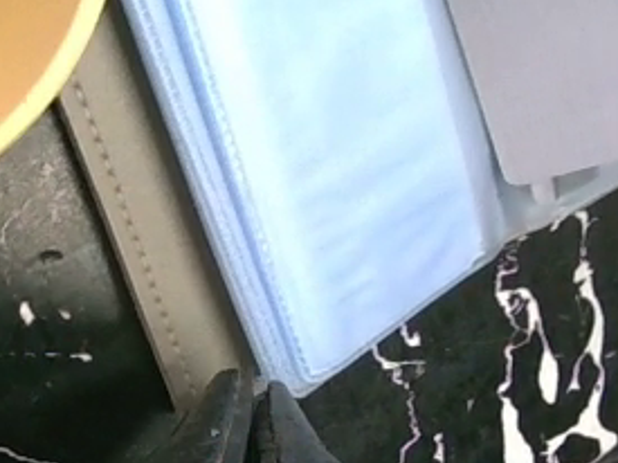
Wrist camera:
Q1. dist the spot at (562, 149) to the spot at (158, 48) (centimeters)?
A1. 8.5 cm.

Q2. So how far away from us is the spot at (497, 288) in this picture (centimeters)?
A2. 20.5 cm.

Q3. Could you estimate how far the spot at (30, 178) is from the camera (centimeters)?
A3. 14.0 cm.

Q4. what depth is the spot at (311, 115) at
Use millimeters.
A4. 150 mm.

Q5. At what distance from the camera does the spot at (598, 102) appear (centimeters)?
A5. 17.1 cm.

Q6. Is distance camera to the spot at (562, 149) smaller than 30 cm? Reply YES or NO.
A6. YES.

